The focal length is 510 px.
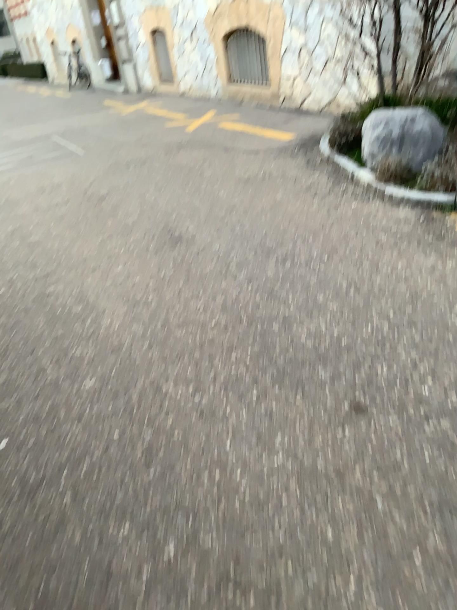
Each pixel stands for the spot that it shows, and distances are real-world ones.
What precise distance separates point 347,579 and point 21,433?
136cm

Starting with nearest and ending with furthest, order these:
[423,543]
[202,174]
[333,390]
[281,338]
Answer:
[423,543] < [333,390] < [281,338] < [202,174]

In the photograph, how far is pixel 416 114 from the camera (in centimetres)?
367

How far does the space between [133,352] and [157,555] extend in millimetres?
1073

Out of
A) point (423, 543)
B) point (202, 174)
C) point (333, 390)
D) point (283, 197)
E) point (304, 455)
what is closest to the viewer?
point (423, 543)

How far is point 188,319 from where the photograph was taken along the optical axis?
2.55 m

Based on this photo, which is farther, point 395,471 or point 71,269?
point 71,269

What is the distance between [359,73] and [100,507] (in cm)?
390

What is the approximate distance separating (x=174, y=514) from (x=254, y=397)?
55 cm

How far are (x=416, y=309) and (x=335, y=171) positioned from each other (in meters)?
2.17

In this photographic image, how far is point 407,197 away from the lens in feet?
10.8

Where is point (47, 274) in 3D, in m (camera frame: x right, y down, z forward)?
(-1.19, -0.16, 3.37)

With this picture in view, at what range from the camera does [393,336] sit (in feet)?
6.98

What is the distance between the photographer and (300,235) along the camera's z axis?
3160mm

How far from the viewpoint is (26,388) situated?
2.30 meters

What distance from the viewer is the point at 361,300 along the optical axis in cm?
240

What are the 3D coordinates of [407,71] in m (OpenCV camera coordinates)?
(1.47, -1.86, 4.17)

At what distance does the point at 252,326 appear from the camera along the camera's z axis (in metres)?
2.39

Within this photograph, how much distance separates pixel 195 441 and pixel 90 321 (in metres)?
1.14

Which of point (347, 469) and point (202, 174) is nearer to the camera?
point (347, 469)

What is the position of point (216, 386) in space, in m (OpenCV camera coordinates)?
(-0.04, 0.35, 2.06)

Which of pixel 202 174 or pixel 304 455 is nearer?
pixel 304 455

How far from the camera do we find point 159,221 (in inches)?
152
